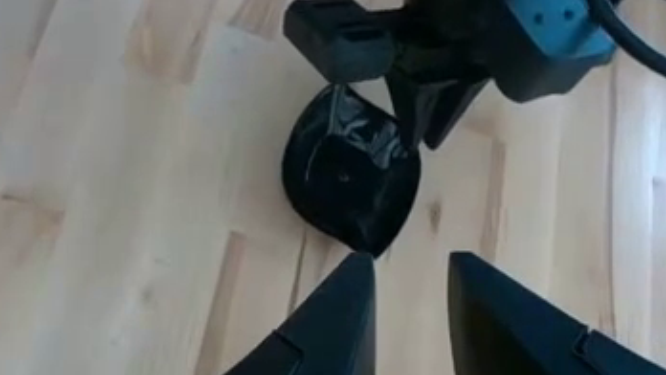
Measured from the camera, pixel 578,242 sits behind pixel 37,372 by 0.12 metres.
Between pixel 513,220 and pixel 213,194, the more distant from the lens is pixel 513,220.
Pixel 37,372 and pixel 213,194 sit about 0.13 metres from each other.
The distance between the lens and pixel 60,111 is 0.36 metres.
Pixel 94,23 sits 0.38 metres from the camera.
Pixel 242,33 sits 0.40 metres from the camera.
